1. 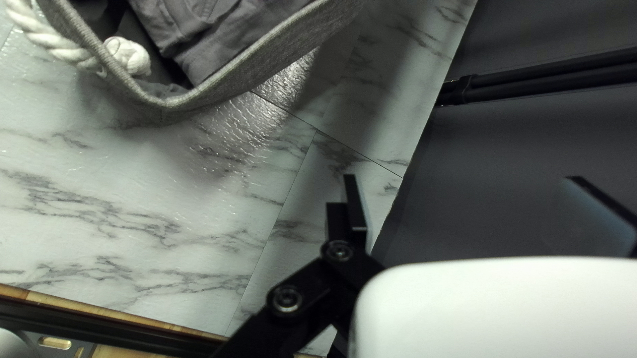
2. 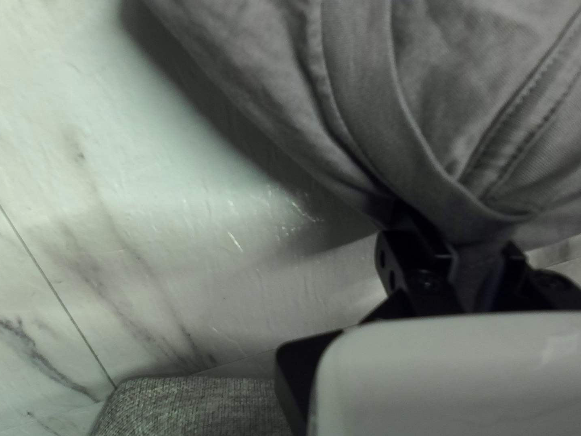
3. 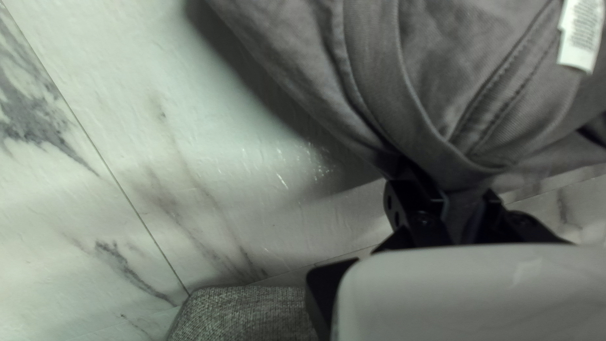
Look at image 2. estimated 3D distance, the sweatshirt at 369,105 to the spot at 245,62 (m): 0.036
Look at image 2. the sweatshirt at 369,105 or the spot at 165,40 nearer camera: sweatshirt at 369,105
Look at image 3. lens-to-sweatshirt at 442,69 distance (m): 0.115
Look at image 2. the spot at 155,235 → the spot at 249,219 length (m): 0.043
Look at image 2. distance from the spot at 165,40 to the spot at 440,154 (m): 0.104
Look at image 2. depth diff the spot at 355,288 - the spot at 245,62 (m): 0.101
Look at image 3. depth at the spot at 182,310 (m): 0.221
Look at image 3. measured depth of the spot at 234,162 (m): 0.188
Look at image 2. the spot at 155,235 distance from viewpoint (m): 0.186
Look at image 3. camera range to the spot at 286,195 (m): 0.202
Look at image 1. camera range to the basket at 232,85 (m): 0.299
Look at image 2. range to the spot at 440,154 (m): 0.121
